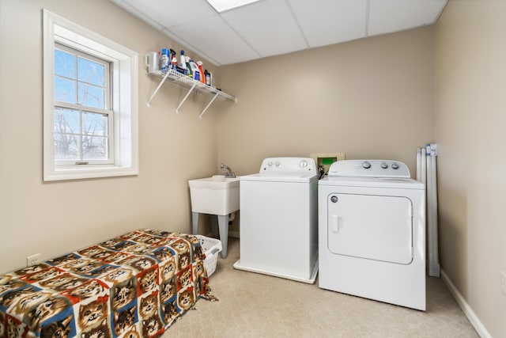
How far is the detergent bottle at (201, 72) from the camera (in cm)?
260.4
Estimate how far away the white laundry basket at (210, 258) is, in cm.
217.0
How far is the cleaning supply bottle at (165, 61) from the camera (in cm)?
220.1
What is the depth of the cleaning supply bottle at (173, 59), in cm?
222.9
